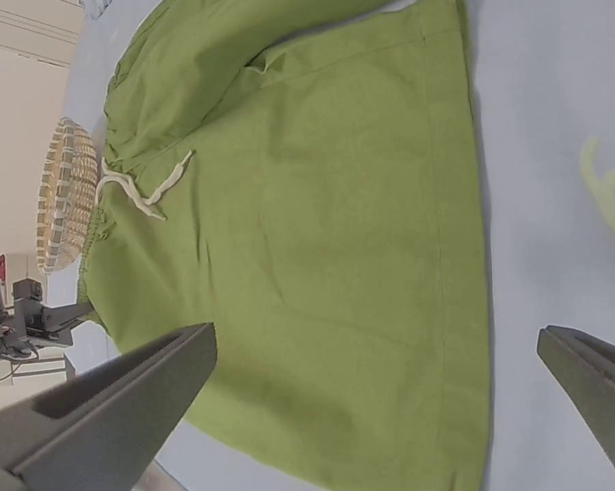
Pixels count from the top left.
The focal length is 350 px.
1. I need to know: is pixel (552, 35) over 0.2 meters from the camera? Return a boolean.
false
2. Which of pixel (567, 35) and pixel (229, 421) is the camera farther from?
pixel (229, 421)
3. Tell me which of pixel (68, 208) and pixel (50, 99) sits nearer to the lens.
pixel (68, 208)
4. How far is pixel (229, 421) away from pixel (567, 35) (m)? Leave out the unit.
0.298
